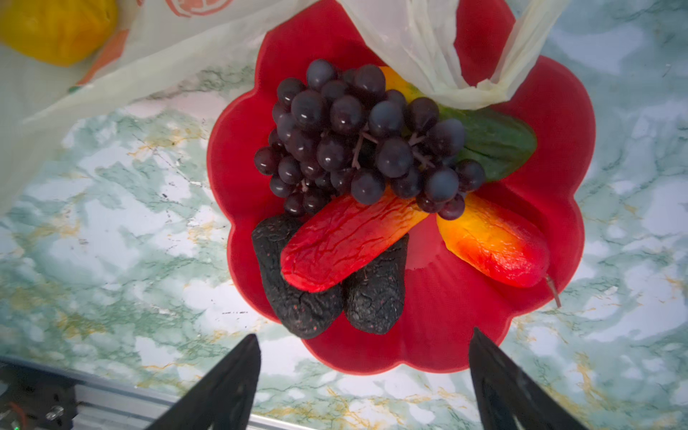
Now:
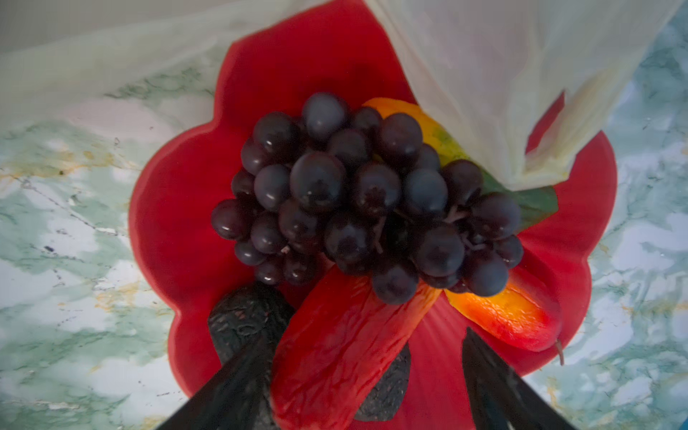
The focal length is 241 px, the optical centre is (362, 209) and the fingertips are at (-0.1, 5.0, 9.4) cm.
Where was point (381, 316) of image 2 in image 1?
[360, 217]
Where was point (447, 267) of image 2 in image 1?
[399, 167]
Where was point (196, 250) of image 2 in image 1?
[245, 186]
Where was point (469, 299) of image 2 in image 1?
[457, 234]
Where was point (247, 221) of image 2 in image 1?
[276, 161]
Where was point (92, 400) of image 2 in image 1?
[183, 310]
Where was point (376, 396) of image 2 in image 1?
[371, 305]
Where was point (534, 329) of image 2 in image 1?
[515, 259]
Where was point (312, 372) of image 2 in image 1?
[305, 242]
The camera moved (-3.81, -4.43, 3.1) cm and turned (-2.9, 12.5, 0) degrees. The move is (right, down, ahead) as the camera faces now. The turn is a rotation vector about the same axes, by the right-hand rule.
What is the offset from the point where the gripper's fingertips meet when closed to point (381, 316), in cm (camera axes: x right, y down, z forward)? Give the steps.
Same point in image 1: (360, 217)
Lens distortion: small
Without the rotation = (360, 217) rotated by (2.9, -12.5, 0) degrees = (306, 205)
Parallax in y = 205 − 316 = -111 px
Pixels from centre = 205 − 209 = -4 px
Depth = (focal length × move down − pixels from centre × move ahead) ÷ parallax = (241 × (-4.43) − (-4) × 3.1) ÷ (-111) = (-1067.63 − (-12.4)) ÷ (-111) = -1055.23 ÷ (-111) = 9.5 cm
Right of the camera ≈ 0.8 cm
Down from the camera ≈ 4.0 cm
Offset = (right, down, depth) − fingertips = (0.8, 4.0, 9.5) − (-0.1, 5.0, 9.4) = (0.9, -1.0, 0.1) cm
Between the fingers? maybe
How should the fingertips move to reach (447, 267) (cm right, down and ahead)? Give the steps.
Same point in image 1: (399, 167)
Lens distortion: small
Without the rotation = (399, 167) rotated by (2.9, -12.5, 0) degrees = (346, 155)
Parallax in y = 155 − 267 = -112 px
Pixels from centre = 155 − 209 = -54 px
Depth = (focal length × move down − pixels from centre × move ahead) ÷ parallax = (241 × (-4.43) − (-54) × 3.1) ÷ (-112) = (-1067.63 − (-167.4)) ÷ (-112) = -900.23 ÷ (-112) = 8.0 cm
Right of the camera = (x − centre x) × depth ÷ focal length = (447 − 362) × 8.0 ÷ 241 = 2.8 cm
Down from the camera = (y − centre y) × depth ÷ focal length = (267 − 209) × 8.0 ÷ 241 = 1.9 cm
Offset = (right, down, depth) − fingertips = (2.8, 1.9, 8.0) − (-0.1, 5.0, 9.4) = (2.9, -3.1, -1.4) cm
Between the fingers? no
